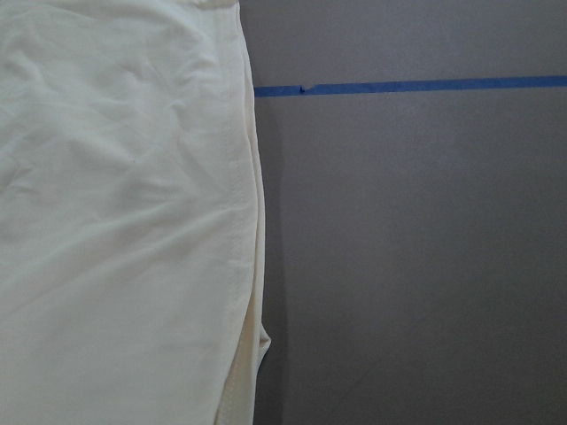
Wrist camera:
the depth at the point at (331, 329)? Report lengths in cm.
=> roughly 27.5 cm
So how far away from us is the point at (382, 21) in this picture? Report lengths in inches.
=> roughly 14.2 in
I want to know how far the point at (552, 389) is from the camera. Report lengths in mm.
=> roughly 254 mm
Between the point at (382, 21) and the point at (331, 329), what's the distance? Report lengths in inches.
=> roughly 10.5 in
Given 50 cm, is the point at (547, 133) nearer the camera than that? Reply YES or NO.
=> YES
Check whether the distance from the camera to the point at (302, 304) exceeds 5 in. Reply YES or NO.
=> YES
